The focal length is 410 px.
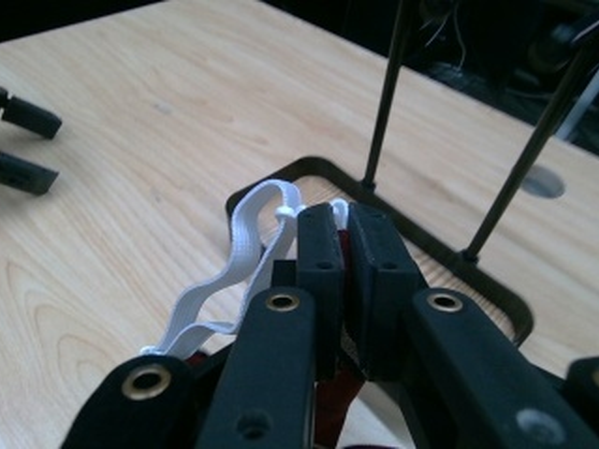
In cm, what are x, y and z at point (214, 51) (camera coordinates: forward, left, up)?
(49.8, 10.4, 21.2)

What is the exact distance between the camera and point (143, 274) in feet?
0.906

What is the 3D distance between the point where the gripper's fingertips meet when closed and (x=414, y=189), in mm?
260

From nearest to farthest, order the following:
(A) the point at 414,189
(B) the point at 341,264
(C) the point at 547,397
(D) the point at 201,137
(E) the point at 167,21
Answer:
(C) the point at 547,397, (B) the point at 341,264, (A) the point at 414,189, (D) the point at 201,137, (E) the point at 167,21

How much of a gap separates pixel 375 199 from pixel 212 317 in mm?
143

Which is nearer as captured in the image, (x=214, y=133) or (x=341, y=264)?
(x=341, y=264)

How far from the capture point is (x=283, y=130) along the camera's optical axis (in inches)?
15.65

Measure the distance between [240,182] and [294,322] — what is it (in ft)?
0.940

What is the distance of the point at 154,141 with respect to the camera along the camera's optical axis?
1.226 feet

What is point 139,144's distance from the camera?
0.368m

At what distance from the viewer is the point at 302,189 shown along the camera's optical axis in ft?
1.076

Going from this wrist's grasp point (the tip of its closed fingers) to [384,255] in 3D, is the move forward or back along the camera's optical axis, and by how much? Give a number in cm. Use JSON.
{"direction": "back", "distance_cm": 3.1}

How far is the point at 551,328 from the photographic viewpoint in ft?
0.880

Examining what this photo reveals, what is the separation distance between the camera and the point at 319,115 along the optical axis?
420mm

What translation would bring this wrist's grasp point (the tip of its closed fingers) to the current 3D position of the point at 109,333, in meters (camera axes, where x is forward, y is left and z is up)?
(0.134, 0.126, -0.058)

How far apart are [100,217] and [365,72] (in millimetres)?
343

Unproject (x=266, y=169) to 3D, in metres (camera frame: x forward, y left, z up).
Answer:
(0.358, 0.029, 0.049)

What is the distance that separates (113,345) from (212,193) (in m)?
0.139

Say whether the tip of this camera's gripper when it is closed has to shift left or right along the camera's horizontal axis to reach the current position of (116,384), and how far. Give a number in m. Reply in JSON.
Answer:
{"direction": "left", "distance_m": 0.036}

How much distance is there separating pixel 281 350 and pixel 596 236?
36.7 cm

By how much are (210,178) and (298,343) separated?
297mm

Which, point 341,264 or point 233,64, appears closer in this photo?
point 341,264

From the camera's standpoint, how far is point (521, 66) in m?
1.786

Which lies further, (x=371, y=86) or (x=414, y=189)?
(x=371, y=86)

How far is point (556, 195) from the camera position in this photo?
0.363 m

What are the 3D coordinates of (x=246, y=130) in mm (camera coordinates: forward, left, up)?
(395, 52, 92)

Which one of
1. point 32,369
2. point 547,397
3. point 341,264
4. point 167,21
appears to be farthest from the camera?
point 167,21
